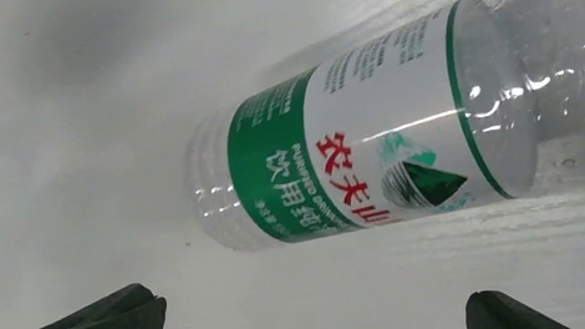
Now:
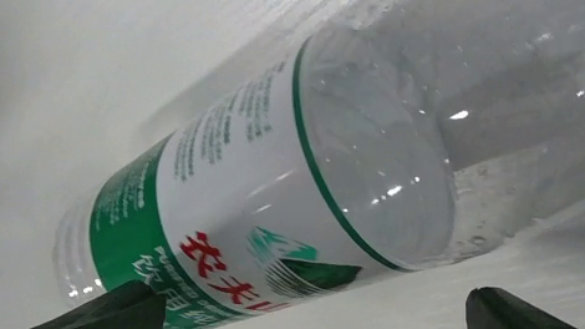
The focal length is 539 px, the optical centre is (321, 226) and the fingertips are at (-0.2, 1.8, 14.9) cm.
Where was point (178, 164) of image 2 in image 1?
[329, 81]
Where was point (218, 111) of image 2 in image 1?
[372, 45]
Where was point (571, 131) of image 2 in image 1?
out of view
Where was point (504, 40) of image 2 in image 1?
out of view
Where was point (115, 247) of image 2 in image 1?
[251, 145]
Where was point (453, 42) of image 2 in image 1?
[569, 18]
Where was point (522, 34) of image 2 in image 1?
out of view
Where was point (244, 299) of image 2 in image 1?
[355, 200]
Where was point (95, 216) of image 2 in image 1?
[236, 120]
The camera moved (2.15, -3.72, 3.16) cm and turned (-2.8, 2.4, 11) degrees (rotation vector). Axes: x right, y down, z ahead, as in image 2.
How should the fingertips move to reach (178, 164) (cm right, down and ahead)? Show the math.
Same point in image 1: (329, 81)
Lens distortion: small
Without the rotation = (329, 81) rotated by (2.8, -2.4, -11) degrees = (276, 56)
Shift in y = 56 − 164 = -108 px
Pixels from centre = 56 − 226 = -170 px
Depth = (focal length × move down − pixels from centre × move ahead) / shift = (539 × (-3.72) − (-170) × 3.16) / (-108) = (-2005.08 − (-537.2)) / (-108) = -1467.88 / (-108) = 13.6 cm
Right of the camera = (x − centre x) × depth / focal length = (178 − 321) × 13.6 / 539 = -3.6 cm
Down from the camera = (y − centre y) × depth / focal length = (164 − 226) × 13.6 / 539 = -1.6 cm
From the fingertips = (right, down, depth) − fingertips = (-3.6, -1.6, 13.6) − (-0.2, 1.8, 14.9) = (-3.4, -3.4, -1.3) cm
Would closing now pinch that exact spot? no
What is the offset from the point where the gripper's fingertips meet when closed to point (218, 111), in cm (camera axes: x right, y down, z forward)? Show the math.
Same point in image 1: (372, 45)
Lens distortion: small
Without the rotation = (372, 45) rotated by (2.8, -2.4, -11) degrees = (312, 11)
Shift in y = 11 − 111 = -100 px
Pixels from centre = 11 − 226 = -215 px
Depth = (focal length × move down − pixels from centre × move ahead) / shift = (539 × (-3.72) − (-215) × 3.16) / (-100) = (-2005.08 − (-679.4)) / (-100) = -1325.68 / (-100) = 13.3 cm
Right of the camera = (x − centre x) × depth / focal length = (218 − 321) × 13.3 / 539 = -2.5 cm
Down from the camera = (y − centre y) × depth / focal length = (111 − 226) × 13.3 / 539 = -2.8 cm
From the fingertips = (right, down, depth) − fingertips = (-2.5, -2.8, 13.3) − (-0.2, 1.8, 14.9) = (-2.3, -4.6, -1.6) cm
Would closing now pinch that exact spot? no
